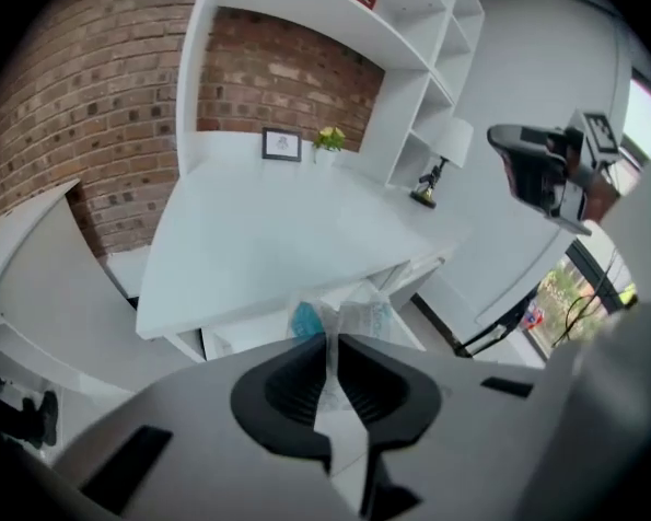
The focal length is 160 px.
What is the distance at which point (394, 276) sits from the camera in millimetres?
350

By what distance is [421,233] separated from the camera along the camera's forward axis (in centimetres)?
38.2

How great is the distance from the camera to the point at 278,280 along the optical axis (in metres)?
0.17

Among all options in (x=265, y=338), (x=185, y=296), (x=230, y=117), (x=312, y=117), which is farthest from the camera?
(x=312, y=117)

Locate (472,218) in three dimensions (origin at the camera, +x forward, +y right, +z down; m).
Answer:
(0.841, 0.958, -0.266)

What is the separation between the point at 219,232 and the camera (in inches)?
7.76

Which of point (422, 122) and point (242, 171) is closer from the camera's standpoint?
point (242, 171)

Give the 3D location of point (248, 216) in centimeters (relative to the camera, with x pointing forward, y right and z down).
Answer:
(23.9, -11.9, -6.8)

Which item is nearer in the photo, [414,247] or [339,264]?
[339,264]

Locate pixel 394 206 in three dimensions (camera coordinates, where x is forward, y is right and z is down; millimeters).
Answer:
(474, 214, -168)

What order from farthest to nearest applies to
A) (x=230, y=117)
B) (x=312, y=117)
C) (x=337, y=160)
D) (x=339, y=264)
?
(x=337, y=160), (x=312, y=117), (x=230, y=117), (x=339, y=264)

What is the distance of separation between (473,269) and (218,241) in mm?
1334

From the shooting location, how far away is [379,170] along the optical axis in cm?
64.9

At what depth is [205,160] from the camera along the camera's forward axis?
0.39 meters

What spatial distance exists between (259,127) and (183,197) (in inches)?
19.37

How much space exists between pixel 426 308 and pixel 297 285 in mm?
1380

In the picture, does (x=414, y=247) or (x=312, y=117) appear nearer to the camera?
(x=414, y=247)

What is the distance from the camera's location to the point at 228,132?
419 millimetres

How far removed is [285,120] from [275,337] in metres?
0.76

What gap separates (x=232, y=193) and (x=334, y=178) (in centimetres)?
34.4

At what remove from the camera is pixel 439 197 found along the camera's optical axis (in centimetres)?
98.3

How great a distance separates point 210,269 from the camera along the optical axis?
155mm

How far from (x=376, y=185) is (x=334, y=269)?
56.1 centimetres
